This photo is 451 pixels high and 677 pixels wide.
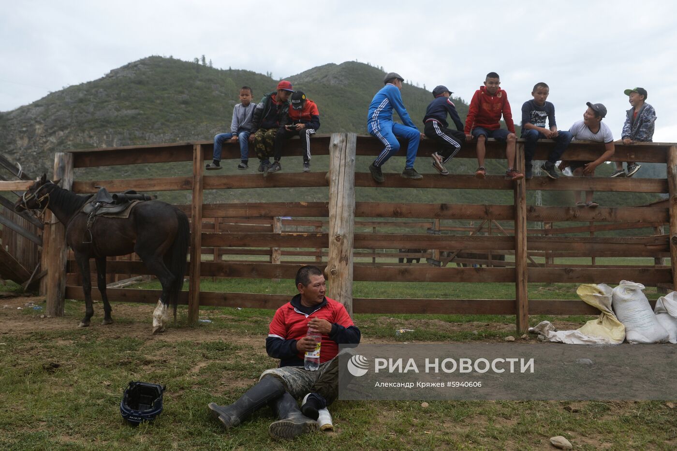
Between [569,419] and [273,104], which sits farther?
[273,104]

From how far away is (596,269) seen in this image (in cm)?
608

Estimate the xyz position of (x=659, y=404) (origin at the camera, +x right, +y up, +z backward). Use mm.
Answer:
(2520, -1409, -3479)

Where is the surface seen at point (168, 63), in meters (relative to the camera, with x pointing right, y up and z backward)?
(-29.15, 27.86, -75.94)

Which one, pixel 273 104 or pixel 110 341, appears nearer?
pixel 110 341

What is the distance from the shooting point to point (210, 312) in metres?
7.91

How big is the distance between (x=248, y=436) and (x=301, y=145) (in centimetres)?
433

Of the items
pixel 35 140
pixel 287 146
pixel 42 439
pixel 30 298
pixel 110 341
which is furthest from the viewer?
pixel 35 140

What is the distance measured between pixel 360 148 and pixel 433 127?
1.04 meters

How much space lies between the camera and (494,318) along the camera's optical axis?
741cm

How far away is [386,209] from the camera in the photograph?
19.4 ft

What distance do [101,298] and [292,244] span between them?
10.8 feet

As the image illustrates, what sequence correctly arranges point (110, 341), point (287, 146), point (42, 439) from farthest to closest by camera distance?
point (287, 146) → point (110, 341) → point (42, 439)

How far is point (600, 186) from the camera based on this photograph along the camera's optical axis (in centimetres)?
610

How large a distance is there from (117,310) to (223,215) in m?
2.90

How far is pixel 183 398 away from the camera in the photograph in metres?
3.58

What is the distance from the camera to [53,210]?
7035mm

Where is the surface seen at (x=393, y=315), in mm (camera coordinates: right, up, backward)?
(983, -1597, -7863)

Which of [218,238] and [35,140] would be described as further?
[35,140]

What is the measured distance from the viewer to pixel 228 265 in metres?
6.45

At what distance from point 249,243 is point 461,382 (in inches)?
141

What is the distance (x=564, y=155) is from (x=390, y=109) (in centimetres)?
255

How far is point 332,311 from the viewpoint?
11.8ft
